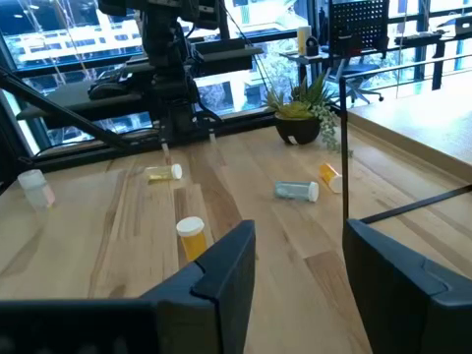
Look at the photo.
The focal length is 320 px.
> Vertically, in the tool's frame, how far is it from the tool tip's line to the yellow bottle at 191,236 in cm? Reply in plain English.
Estimate: 11 cm down.
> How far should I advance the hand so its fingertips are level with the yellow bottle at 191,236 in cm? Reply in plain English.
Estimated 18 cm.
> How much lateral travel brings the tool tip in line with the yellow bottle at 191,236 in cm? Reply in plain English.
For the yellow bottle at 191,236: 9 cm left.
